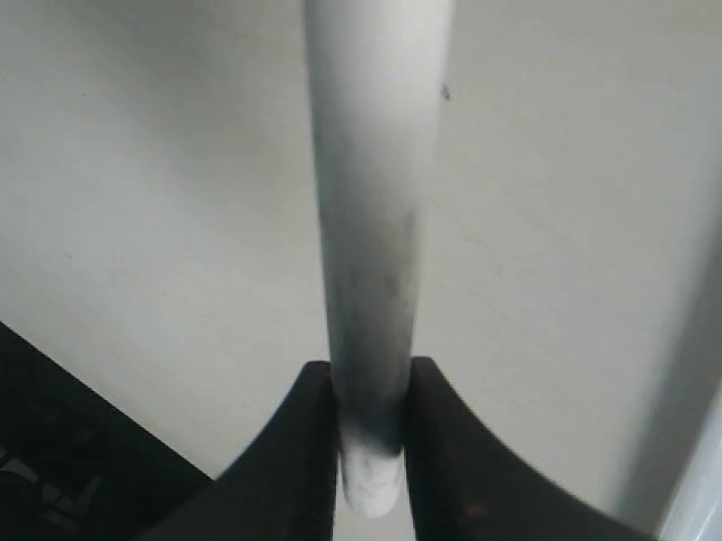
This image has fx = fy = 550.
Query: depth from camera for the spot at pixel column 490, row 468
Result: about 7.6 cm
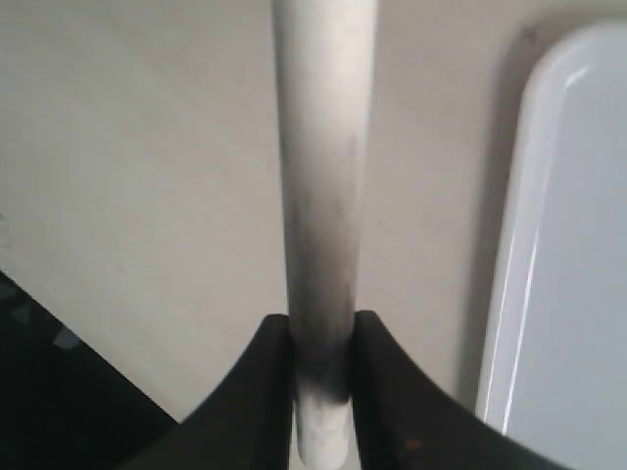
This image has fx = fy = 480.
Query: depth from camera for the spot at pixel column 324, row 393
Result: about 10.7 cm
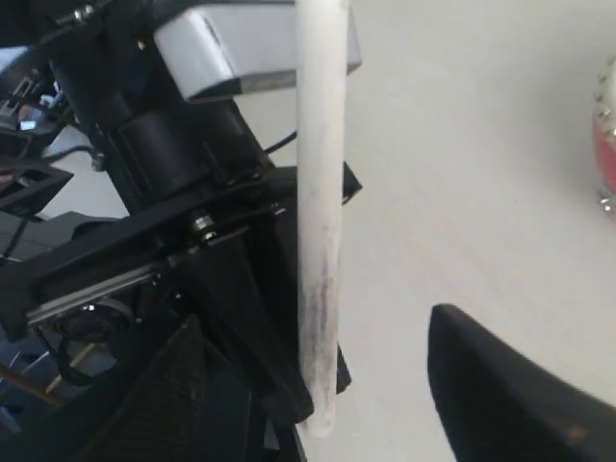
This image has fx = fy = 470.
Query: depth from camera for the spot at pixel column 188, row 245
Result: about 16.8 cm
